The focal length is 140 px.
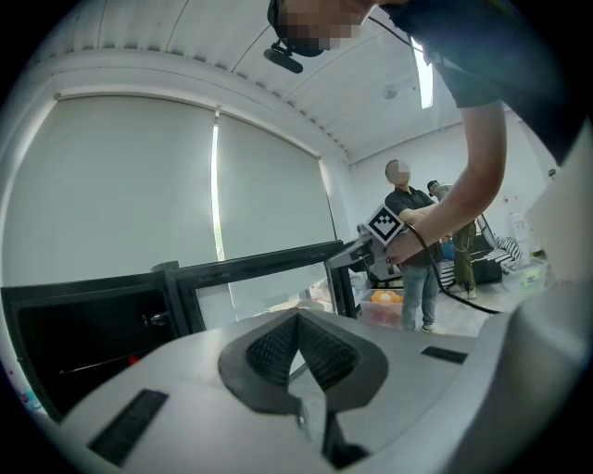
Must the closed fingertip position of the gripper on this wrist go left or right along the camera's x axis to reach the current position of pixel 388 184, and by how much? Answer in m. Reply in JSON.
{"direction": "right", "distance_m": 1.922}

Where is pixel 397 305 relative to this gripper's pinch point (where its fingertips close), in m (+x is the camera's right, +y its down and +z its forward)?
(1.173, 0.739, 1.217)

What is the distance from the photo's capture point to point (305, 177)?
205.7 cm

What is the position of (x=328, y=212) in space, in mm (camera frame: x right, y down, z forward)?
(561, -441, 2334)

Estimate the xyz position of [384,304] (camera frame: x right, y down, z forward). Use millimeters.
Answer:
(1081, 800, 1434)

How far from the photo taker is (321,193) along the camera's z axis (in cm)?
231.8

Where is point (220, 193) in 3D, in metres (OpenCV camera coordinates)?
(-0.617, -0.367, 1.050)

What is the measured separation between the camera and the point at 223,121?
1.173m

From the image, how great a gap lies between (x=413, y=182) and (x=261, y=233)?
2.989m

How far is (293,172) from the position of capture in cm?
185.5

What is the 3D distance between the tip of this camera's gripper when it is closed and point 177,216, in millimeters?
1073

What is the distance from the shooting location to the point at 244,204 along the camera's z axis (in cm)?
119.9

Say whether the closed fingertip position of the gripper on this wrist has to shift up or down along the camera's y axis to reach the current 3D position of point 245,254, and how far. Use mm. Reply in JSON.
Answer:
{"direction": "down", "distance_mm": 78}

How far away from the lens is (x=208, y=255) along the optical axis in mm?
894

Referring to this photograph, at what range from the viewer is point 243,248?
1.102m

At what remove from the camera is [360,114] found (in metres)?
1.851

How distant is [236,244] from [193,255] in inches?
13.35

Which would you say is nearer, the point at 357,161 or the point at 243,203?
the point at 243,203

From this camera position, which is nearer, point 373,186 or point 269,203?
point 269,203

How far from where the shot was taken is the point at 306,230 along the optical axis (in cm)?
176.2

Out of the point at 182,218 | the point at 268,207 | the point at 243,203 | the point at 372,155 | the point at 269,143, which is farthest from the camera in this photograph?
the point at 372,155

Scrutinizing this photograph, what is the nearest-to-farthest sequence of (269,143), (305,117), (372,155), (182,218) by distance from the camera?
(182,218)
(269,143)
(305,117)
(372,155)

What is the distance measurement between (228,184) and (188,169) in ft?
1.158

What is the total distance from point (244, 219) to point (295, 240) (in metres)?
0.630

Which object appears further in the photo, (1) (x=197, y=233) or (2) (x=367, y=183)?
(2) (x=367, y=183)

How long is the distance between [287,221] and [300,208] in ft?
1.117

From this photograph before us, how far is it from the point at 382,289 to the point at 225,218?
195.2 centimetres
